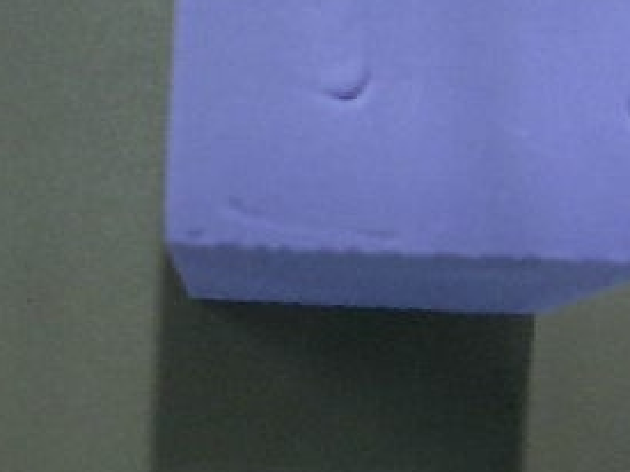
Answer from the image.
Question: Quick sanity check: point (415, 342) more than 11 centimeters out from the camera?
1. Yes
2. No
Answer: 1. Yes

